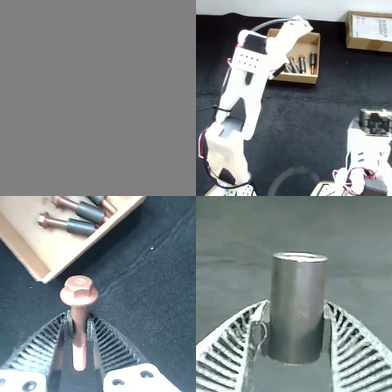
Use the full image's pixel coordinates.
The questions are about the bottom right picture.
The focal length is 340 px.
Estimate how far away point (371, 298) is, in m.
0.292
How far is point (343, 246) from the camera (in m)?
0.315
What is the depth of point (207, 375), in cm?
8.9
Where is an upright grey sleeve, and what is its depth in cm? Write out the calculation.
Location: (297, 300)
Edges: (270, 305), (322, 311)
Size in the image = √((322 − 270)² + (311 − 305)²) = 52 px
True size ≈ 1.8 cm
Distance from the camera = focal length × true size / size in the image = 340 × 1.8 / 52 = 11.8 cm
